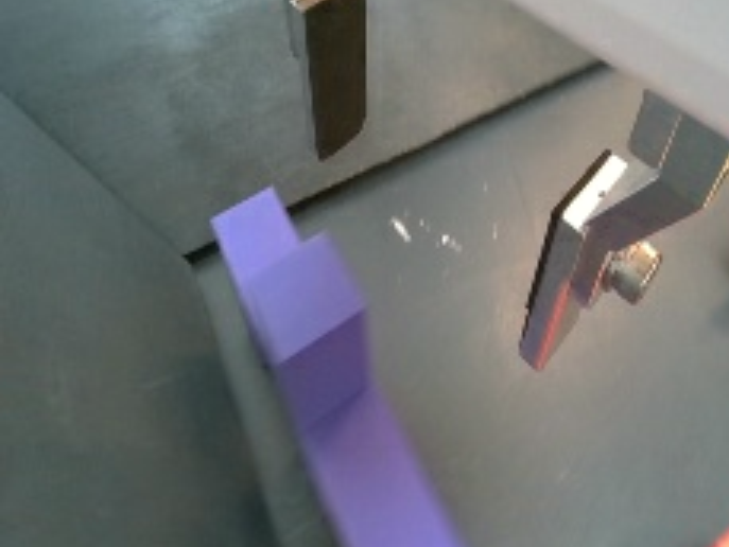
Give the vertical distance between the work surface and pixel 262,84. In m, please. around 0.047 m
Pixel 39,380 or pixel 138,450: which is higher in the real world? pixel 39,380
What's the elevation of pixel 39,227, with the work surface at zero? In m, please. around 0.067 m
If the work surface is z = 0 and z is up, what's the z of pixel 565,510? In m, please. around 0.000 m
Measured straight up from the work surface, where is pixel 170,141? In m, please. around 0.041 m
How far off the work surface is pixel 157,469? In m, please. around 0.043 m
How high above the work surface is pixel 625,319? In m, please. around 0.000 m
